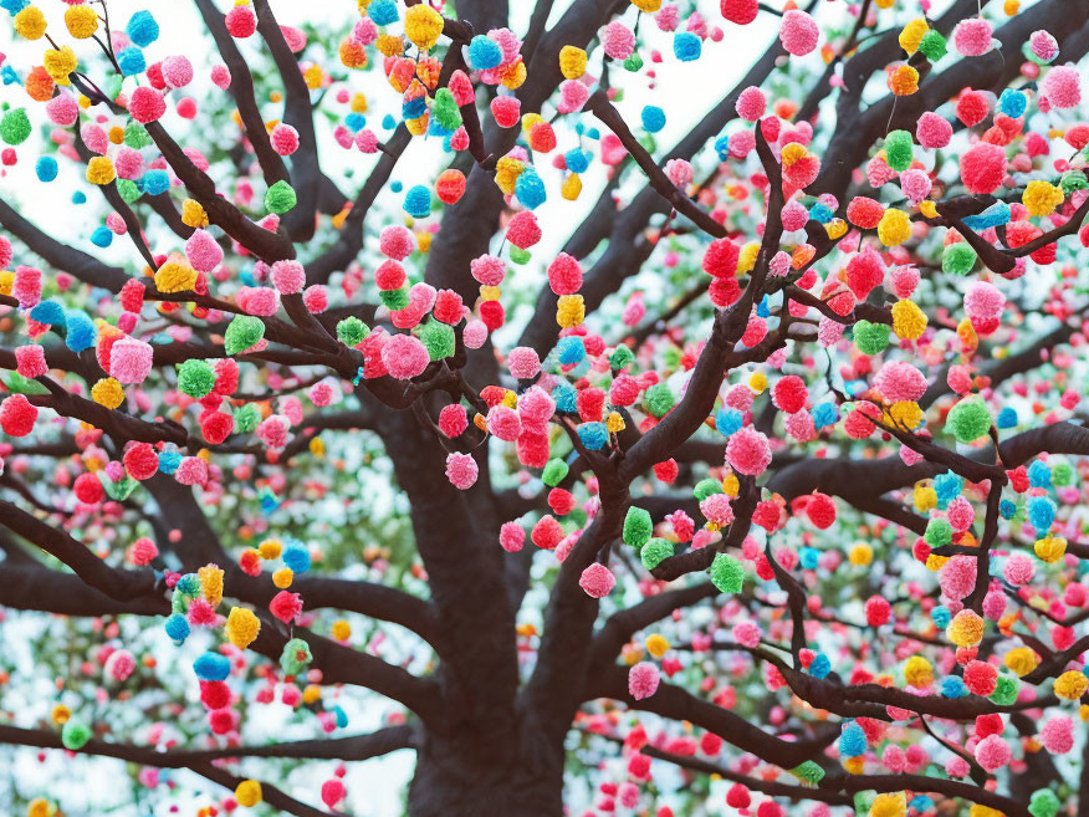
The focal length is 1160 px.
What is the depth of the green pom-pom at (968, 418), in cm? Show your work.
Edges: (969, 395), (969, 442)
Physical span ≈ 15.9 cm
Span in the image = 442 − 395 = 47 px
Distance = focal length × physical span / span in the image = 1160 × 15.9 / 47 = 392.4 cm
